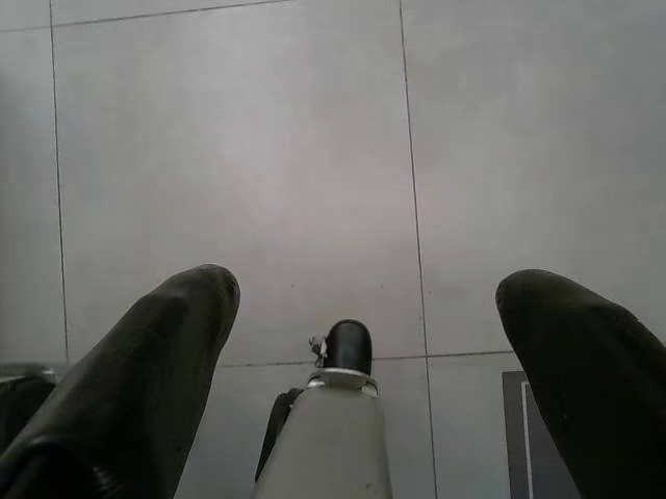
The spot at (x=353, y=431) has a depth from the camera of 25 cm.
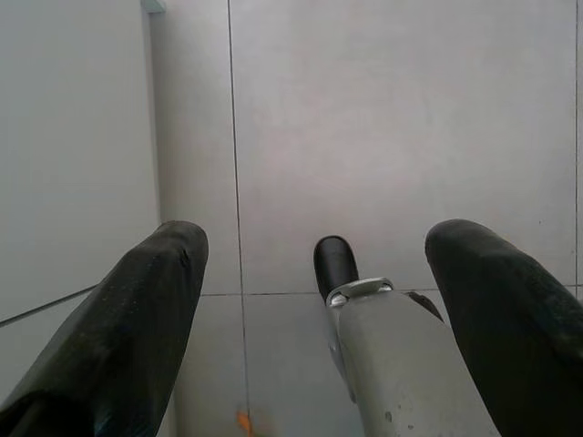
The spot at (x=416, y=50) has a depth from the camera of 62 cm.
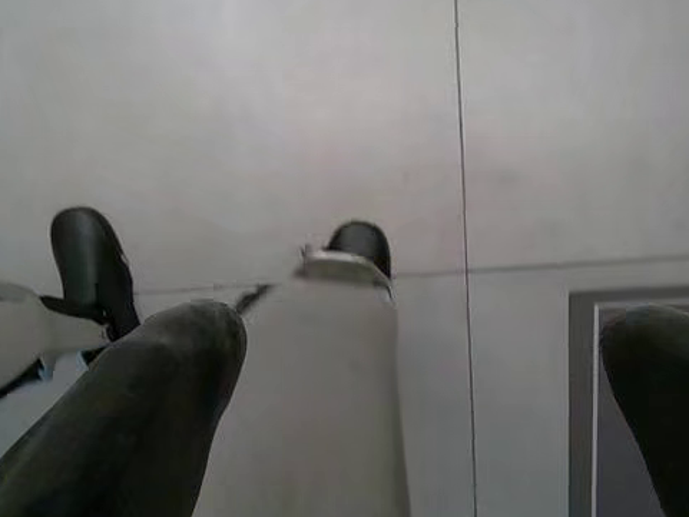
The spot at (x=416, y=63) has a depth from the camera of 59 cm.
